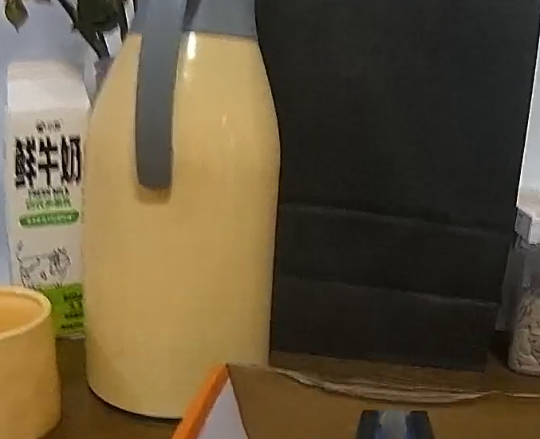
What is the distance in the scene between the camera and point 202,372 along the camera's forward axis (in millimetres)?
386

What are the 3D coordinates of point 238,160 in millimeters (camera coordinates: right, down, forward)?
(-20, -37, 373)

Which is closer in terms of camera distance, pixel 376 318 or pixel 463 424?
pixel 463 424

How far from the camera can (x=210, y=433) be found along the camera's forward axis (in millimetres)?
276

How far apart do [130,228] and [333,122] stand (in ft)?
0.677

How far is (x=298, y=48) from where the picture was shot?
490 millimetres

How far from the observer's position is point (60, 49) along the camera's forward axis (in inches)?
24.74

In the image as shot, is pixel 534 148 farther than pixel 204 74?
Yes

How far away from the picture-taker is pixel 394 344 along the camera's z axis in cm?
49.8

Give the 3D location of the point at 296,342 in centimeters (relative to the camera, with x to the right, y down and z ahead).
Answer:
(2.2, 10.7, 51.6)

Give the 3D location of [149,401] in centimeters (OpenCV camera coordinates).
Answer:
(-8.5, 11.9, 38.5)

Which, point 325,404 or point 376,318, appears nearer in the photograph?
point 325,404

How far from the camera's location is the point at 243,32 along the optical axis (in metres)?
0.386

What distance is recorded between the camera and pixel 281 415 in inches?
12.78

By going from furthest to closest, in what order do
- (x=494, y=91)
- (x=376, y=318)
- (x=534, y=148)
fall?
(x=534, y=148) → (x=376, y=318) → (x=494, y=91)

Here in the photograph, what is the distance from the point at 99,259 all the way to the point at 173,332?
69 mm

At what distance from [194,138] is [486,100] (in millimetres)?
243

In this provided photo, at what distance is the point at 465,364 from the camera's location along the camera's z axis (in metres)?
0.488

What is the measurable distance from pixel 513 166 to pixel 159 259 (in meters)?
0.287

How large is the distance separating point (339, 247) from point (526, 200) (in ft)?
0.570

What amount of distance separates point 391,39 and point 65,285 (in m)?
0.341

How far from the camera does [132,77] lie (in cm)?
36.2

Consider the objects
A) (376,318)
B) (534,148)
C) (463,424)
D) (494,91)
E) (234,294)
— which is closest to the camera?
(463,424)
